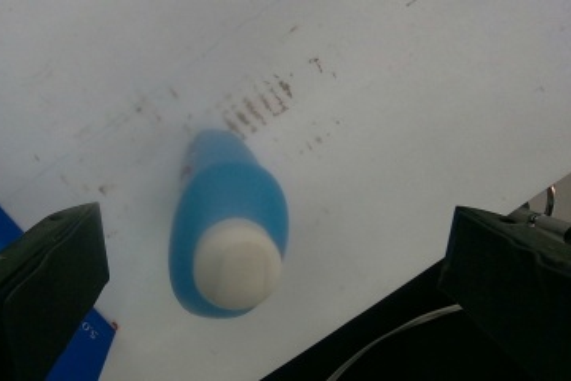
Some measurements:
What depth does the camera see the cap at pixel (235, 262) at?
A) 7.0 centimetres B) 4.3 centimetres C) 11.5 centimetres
C)
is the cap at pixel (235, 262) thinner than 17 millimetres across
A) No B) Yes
A)
